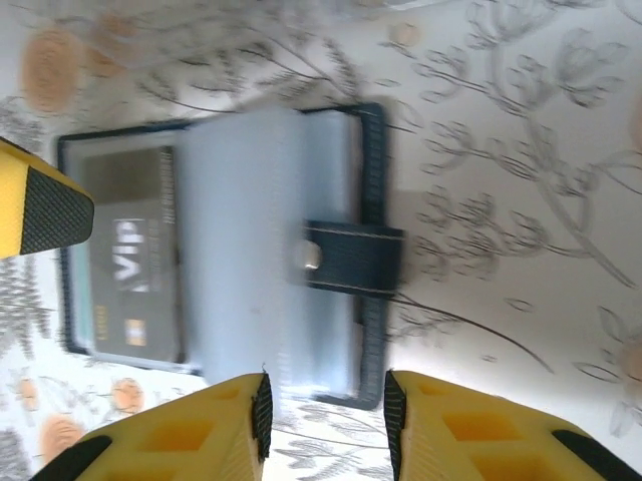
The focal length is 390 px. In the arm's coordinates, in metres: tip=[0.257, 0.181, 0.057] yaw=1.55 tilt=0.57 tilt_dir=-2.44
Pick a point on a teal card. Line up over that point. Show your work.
Teal card: pixel (80, 290)
Where the gripper would land: (375, 342)
Gap right in the picture ~ -0.132 m
Gap up in the picture ~ 0.013 m
Picture right, in the arm's axes = (cos(yaw), sin(yaw)) = (cos(1.55), sin(1.55)) = (0.021, 1.000)
Picture up, in the arm's axes = (-sin(yaw), cos(yaw)) = (-1.000, 0.021)
Move = gap right * picture right + gap up * picture up = -0.132 * (0.021, 1.000) + 0.013 * (-1.000, 0.021) = (-0.016, -0.132) m
New position = tip + move = (0.257, 0.181) + (-0.016, -0.132) = (0.241, 0.049) m
Length of the move = sqrt((-0.016)**2 + (-0.132)**2) = 0.133 m
Already lined up (within 0.02 m)? 0.133 >= 0.02, so no
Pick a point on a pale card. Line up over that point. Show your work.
Pale card: pixel (241, 251)
Where the gripper would land: (375, 342)
Gap right in the picture ~ -0.045 m
Gap up in the picture ~ 0.031 m
Picture right, in the arm's axes = (cos(yaw), sin(yaw)) = (cos(1.55), sin(1.55)) = (0.021, 1.000)
Picture up, in the arm's axes = (-sin(yaw), cos(yaw)) = (-1.000, 0.021)
Move = gap right * picture right + gap up * picture up = -0.045 * (0.021, 1.000) + 0.031 * (-1.000, 0.021) = (-0.032, -0.044) m
New position = tip + move = (0.257, 0.181) + (-0.032, -0.044) = (0.225, 0.137) m
Length of the move = sqrt((-0.032)**2 + (-0.044)**2) = 0.054 m
Already lined up (within 0.02 m)? 0.054 >= 0.02, so no
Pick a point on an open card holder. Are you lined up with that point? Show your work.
Open card holder: pixel (372, 169)
Where the gripper would land: (375, 342)
Gap right in the picture ~ 0.000 m
Gap up in the picture ~ 0.058 m
Picture right, in the arm's axes = (cos(yaw), sin(yaw)) = (cos(1.55), sin(1.55)) = (0.021, 1.000)
Picture up, in the arm's axes = (-sin(yaw), cos(yaw)) = (-1.000, 0.021)
Move = gap right * picture right + gap up * picture up = 0.000 * (0.021, 1.000) + 0.058 * (-1.000, 0.021) = (-0.058, 0.001) m
New position = tip + move = (0.257, 0.181) + (-0.058, 0.001) = (0.199, 0.182) m
Length of the move = sqrt((-0.058)**2 + 0.001**2) = 0.058 m
Lined up (within 0.02 m)? 0.058 >= 0.02, so no
